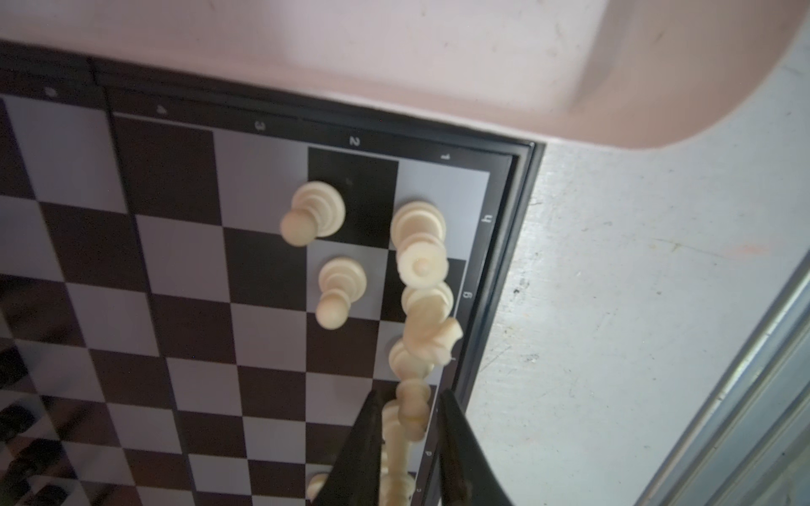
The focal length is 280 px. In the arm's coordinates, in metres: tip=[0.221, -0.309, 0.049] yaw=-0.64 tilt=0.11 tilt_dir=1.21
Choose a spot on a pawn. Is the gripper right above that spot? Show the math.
Pawn: pixel (310, 222)
Where the gripper would land: (404, 415)
Gap right in the image ≈ -0.023 m
Gap up in the image ≈ 0.061 m
Image right, in the arm's axes = (cos(yaw), sin(yaw)) = (cos(-0.64), sin(-0.64)) = (0.802, -0.597)
Image up, in the arm's axes = (-sin(yaw), cos(yaw)) = (0.597, 0.802)
Move = gap right × image right + gap up × image up = -0.023 × (0.802, -0.597) + 0.061 × (0.597, 0.802) = (0.018, 0.063) m
Target = tip + move = (0.221, -0.309) + (0.018, 0.063) = (0.239, -0.246) m
Length of the move = √(0.018² + 0.063²) = 0.066 m
Lined up (within 0.02 m)? 0.066 ≥ 0.02, so no
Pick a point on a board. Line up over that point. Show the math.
Board: pixel (192, 388)
Where the gripper would land: (404, 415)
Gap right in the image ≈ -0.089 m
Gap up in the image ≈ -0.011 m (measured in the arm's xy plane; from this camera angle, the point appears above the landing spot)
Image right, in the arm's axes = (cos(yaw), sin(yaw)) = (cos(-0.64), sin(-0.64)) = (0.802, -0.597)
Image up, in the arm's axes = (-sin(yaw), cos(yaw)) = (0.597, 0.802)
Move = gap right × image right + gap up × image up = -0.089 × (0.802, -0.597) + (-0.011) × (0.597, 0.802) = (-0.078, 0.044) m
Target = tip + move = (0.221, -0.309) + (-0.078, 0.044) = (0.143, -0.265) m
Length of the move = √((-0.078)² + 0.044²) = 0.090 m
Lined up before the move (within 0.02 m)? 0.090 ≥ 0.02, so no
